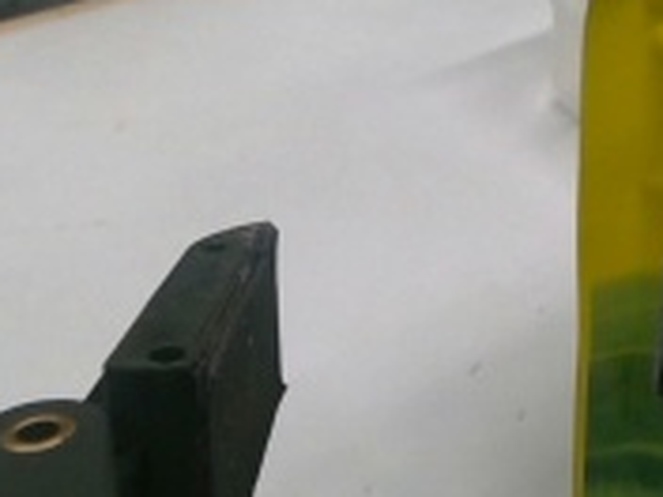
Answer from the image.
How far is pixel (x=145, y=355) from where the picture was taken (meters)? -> 0.075
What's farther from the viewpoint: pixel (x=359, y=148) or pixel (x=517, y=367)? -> pixel (x=359, y=148)
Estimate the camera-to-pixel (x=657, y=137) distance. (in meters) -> 0.117
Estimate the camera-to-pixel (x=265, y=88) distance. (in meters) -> 0.392
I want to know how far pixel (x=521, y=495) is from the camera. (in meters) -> 0.221
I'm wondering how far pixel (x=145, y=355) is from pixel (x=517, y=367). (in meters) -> 0.197
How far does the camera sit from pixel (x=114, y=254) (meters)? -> 0.303
